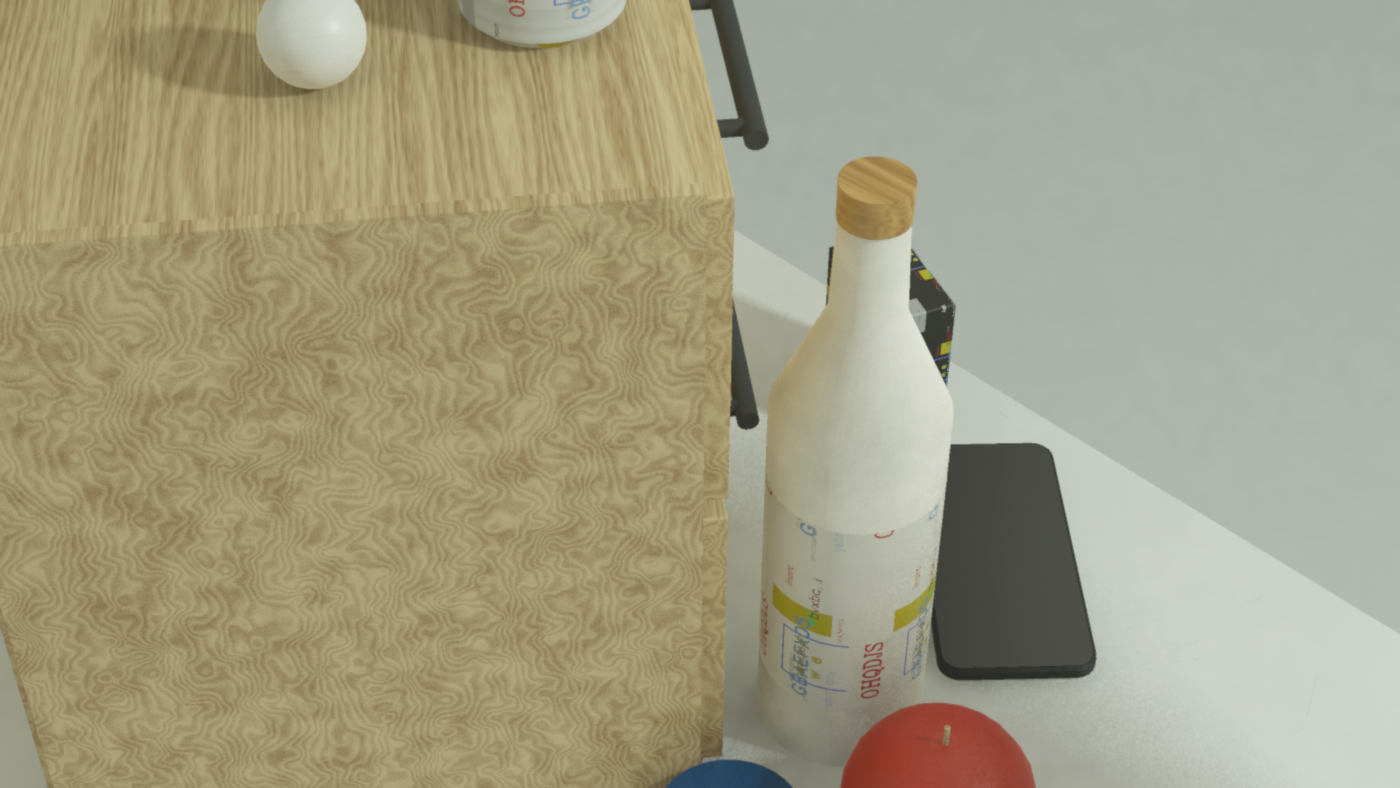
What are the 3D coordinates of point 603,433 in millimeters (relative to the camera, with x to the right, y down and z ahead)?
(-37, 15, 860)

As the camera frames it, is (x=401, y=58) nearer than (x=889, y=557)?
Yes

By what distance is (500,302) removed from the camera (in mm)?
811

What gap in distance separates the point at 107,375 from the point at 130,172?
73 mm

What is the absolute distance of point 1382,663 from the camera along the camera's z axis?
3.515ft

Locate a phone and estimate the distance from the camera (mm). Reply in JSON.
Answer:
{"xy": [1008, 570], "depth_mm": 1103}

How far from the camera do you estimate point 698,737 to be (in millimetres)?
988

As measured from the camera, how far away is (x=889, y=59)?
262.7cm

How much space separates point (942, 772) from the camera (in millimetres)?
926

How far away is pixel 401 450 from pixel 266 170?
0.120m

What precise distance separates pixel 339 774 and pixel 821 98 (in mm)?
1695

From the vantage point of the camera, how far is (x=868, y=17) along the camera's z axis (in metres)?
2.693

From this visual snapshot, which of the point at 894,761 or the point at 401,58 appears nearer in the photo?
the point at 401,58

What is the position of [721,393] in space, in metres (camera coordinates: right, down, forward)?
(0.008, 0.000, 0.869)

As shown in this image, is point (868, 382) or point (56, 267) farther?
point (868, 382)

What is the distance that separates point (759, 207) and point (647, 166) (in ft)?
5.310

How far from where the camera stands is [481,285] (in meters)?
0.805

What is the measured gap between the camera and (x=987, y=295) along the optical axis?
7.574 ft
